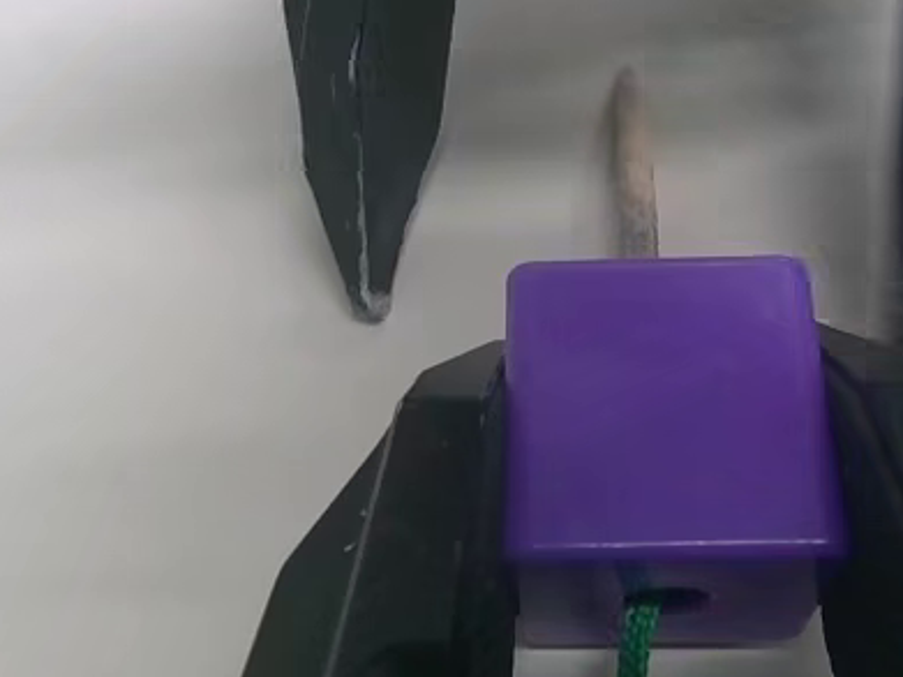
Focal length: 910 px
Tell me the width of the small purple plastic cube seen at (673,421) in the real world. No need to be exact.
27 mm
